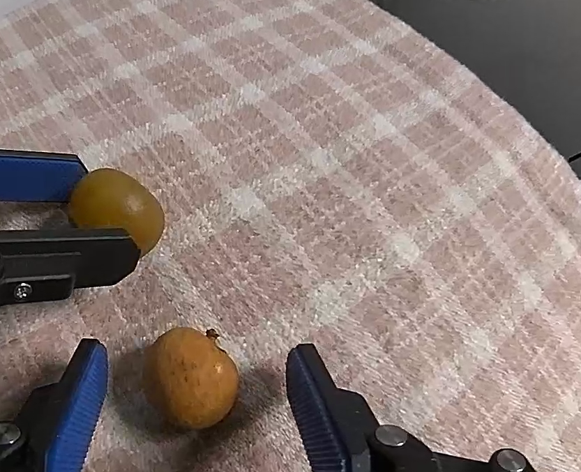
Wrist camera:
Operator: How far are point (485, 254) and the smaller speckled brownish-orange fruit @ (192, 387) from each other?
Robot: 0.126 meters
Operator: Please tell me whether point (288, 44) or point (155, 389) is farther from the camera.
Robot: point (288, 44)
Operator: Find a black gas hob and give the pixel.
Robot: I can't find the black gas hob in this picture.
